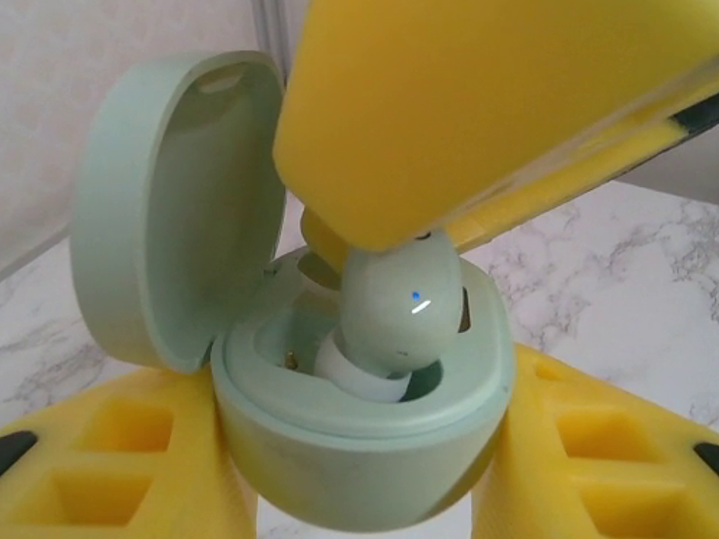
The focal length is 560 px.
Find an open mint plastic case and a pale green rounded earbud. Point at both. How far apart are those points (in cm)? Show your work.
Open mint plastic case: pixel (162, 222), depth ≈ 7.6 cm
Pale green rounded earbud: pixel (398, 309), depth ≈ 6.0 cm
Gap in the image plane ≈ 3.2 cm
Depth gap = 7.6 - 6.0 = 1.6 cm
Straight-line distance = √(gap in the image plane² + depth gap²) = √(3.2² + 1.6²) = 3.6 cm
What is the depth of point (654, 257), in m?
0.531
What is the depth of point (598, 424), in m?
0.067
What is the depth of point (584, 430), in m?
0.067
